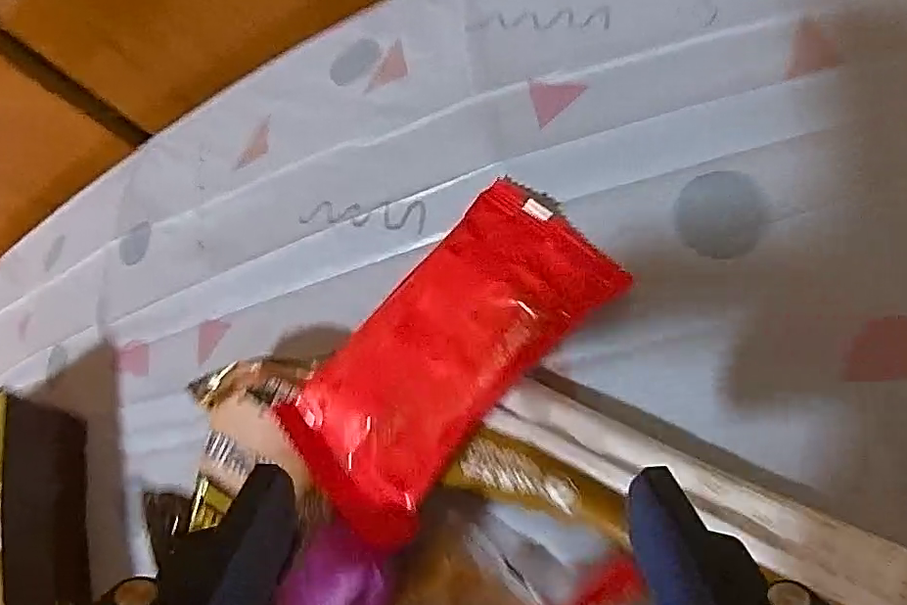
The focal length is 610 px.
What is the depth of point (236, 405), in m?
0.20
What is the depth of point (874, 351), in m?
0.14
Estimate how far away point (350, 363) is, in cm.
18.2
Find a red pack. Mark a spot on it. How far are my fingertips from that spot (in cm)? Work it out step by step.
Where the fingertips would meet: pixel (462, 481), depth ≈ 12.9 cm
Red pack: pixel (376, 423), depth ≈ 17.5 cm
Forward = object depth - fingertip depth = 17.5 - 12.9 = 4.6 cm
Right of the fingertips ≈ -2.5 cm
Down from the fingertips ≈ -0.4 cm
Total distance = √(forward² + right² + down²) = √(4.6² + (-2.5)² + (-0.4)²) = 5.3 cm
